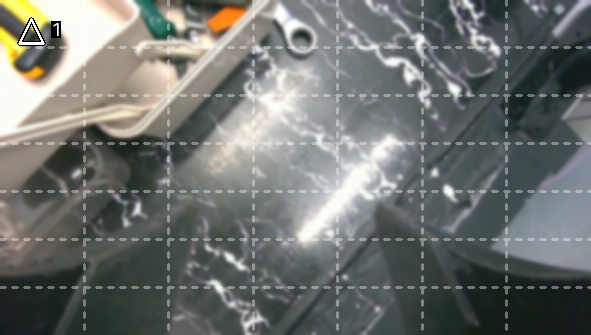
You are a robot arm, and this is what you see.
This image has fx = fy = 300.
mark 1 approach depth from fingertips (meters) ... 0.11
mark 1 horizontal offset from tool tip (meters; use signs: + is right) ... -0.17
